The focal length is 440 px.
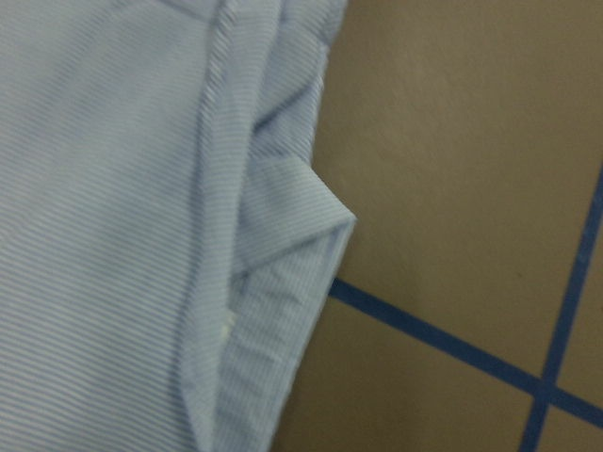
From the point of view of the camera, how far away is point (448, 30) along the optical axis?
0.26 m

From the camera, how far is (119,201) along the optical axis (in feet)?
0.66

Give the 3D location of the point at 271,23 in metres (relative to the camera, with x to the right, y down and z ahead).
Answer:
(-0.015, -0.100, 0.216)

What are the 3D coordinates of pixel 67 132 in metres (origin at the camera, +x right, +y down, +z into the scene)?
(-0.112, -0.044, 0.206)

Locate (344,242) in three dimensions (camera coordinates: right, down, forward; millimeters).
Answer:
(21, 9, 224)

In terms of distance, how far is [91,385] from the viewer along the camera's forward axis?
18.4 cm

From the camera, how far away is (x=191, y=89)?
21.9 centimetres

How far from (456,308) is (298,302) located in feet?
0.28

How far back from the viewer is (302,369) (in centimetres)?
21.3

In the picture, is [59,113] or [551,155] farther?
[551,155]

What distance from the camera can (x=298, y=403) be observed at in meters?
0.21

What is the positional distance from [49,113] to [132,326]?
109mm

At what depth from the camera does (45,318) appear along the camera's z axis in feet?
0.61

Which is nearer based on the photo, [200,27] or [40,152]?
[40,152]

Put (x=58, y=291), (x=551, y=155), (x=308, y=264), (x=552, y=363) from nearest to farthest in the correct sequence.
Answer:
(x=58, y=291) < (x=308, y=264) < (x=552, y=363) < (x=551, y=155)

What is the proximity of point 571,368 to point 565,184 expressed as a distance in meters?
0.11

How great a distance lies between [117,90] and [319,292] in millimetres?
140

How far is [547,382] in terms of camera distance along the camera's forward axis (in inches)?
9.28

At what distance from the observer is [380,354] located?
22.1 cm

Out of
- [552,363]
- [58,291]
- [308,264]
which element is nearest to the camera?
[58,291]

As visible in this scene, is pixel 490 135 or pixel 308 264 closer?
pixel 308 264

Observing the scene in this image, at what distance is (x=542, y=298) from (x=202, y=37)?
9.17 inches

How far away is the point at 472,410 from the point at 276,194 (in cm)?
15.0
